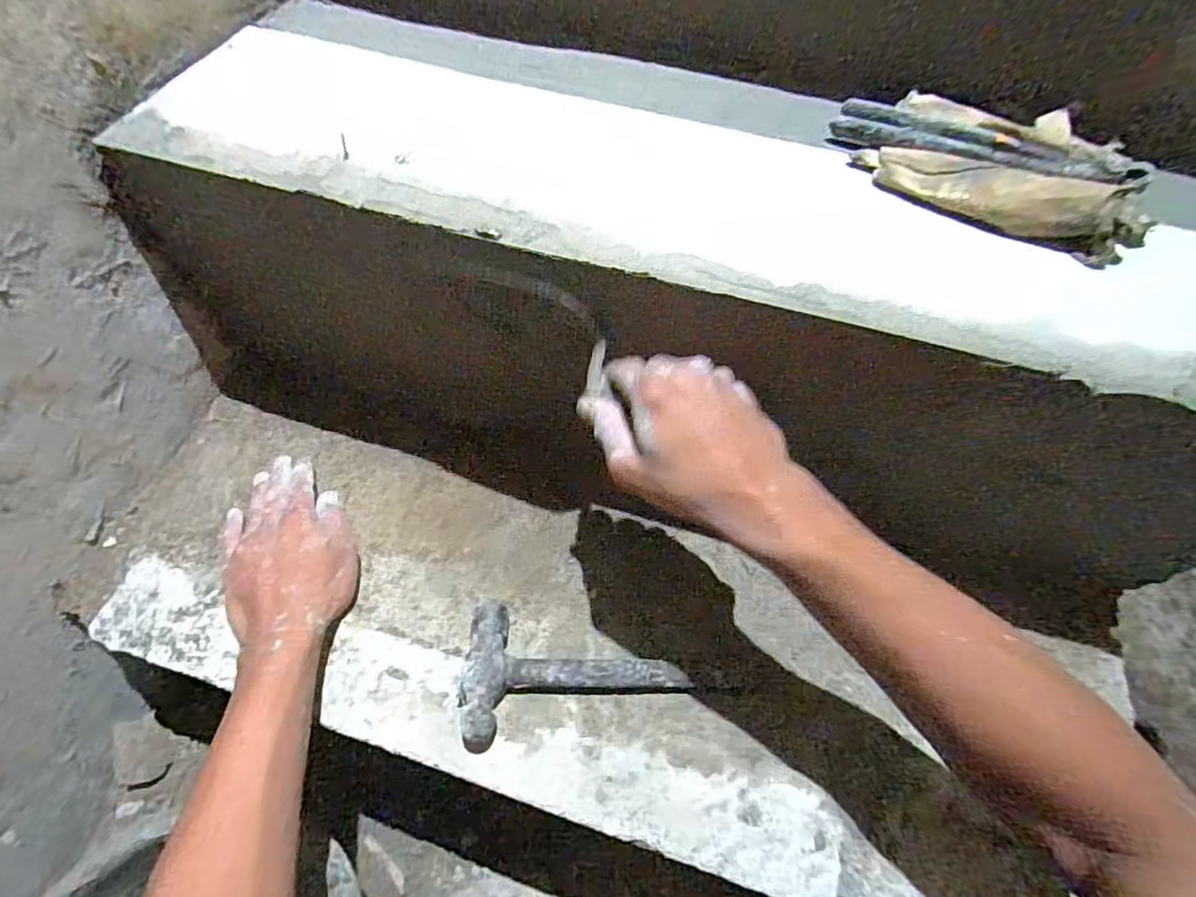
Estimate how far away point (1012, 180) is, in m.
0.417
